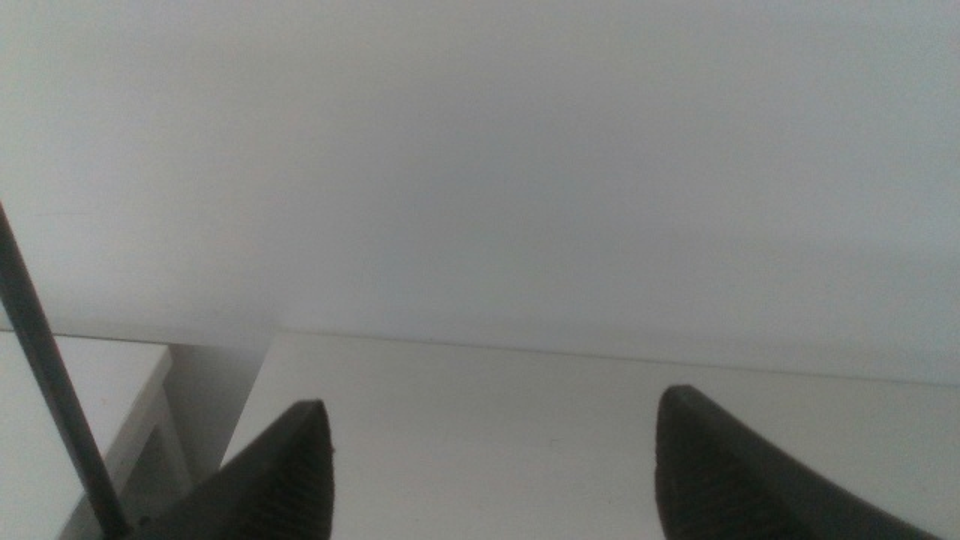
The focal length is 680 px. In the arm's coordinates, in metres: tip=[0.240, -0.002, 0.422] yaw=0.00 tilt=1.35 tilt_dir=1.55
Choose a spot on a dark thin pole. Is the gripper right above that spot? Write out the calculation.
Dark thin pole: at (21, 302)
Spot straight below the gripper: below the picture
Offset right in the picture ≈ -0.268 m
Offset up in the picture ≈ 0.253 m
Picture right, in the arm's axes = (cos(yaw), sin(yaw)) = (cos(0.00), sin(0.00)) = (1.000, 0.000)
Picture up, in the arm's axes = (-sin(yaw), cos(yaw)) = (0.000, 1.000)
Move = offset right × picture right + offset up × picture up = -0.268 × (1.000, 0.000) + 0.253 × (0.000, 1.000) = (-0.268, 0.253) m
Target = tip + move = (0.240, -0.002) + (-0.268, 0.253) = (-0.028, 0.251) m
Length of the move = √((-0.268)² + 0.253²) = 0.369 m
Lined up (within 0.02 m)? 0.369 ≥ 0.02, so no
